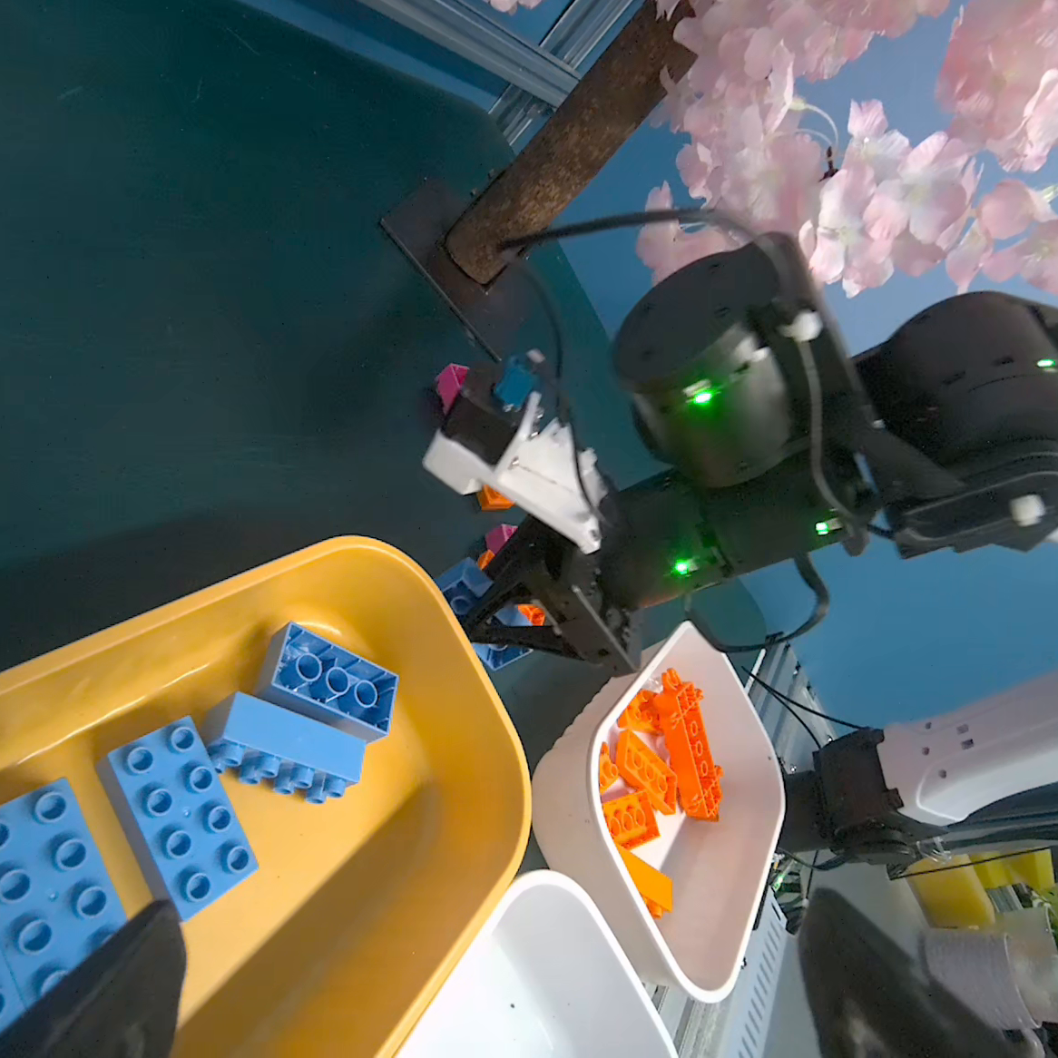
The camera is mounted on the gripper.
- How far do you reckon the orange brick at pixel (645,772) is from the light-blue plastic brick at pixel (282,749)? Round it.
- 30 cm.
- How far away does the orange brick at pixel (645,772) sit from the point where this was shot? Round it.
- 46 cm.
- Give me the longest visible dimension of the light-blue plastic brick at pixel (282,749). Round it.
- 7 cm.
